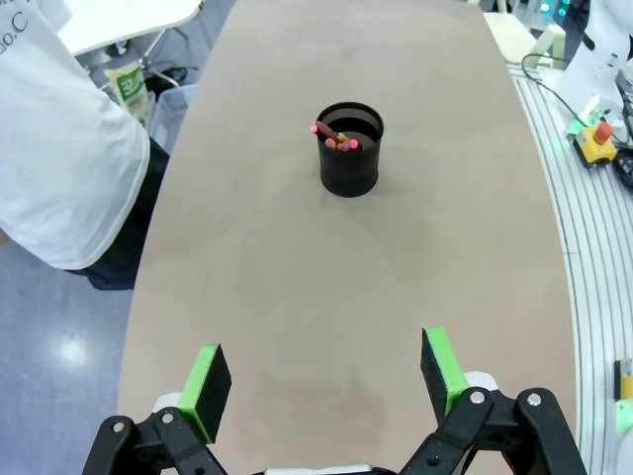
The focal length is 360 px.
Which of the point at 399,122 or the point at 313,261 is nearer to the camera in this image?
the point at 313,261

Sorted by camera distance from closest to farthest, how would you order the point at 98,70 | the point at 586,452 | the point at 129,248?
the point at 586,452 < the point at 129,248 < the point at 98,70

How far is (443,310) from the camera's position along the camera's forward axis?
417 millimetres

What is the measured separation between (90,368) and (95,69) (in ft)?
7.224

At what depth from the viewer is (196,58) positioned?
2069mm

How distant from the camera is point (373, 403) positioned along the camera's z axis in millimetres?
381

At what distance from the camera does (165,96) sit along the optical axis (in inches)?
66.17

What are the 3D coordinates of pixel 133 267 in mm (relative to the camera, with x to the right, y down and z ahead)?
(-414, 49, 726)

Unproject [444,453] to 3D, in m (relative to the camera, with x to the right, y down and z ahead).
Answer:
(0.032, 0.053, 0.077)

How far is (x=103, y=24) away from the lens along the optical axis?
0.806m

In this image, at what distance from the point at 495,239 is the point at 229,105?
47.3cm

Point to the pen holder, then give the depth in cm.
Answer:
(351, 148), 39.4 cm

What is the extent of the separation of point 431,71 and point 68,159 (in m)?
0.643

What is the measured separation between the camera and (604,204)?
1.958 ft

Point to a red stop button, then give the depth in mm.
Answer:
(605, 130), 552 mm

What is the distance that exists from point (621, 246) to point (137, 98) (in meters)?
2.037

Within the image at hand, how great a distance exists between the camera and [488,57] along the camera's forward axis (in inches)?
23.34

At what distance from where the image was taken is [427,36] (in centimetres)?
62.3

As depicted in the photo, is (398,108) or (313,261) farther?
(398,108)
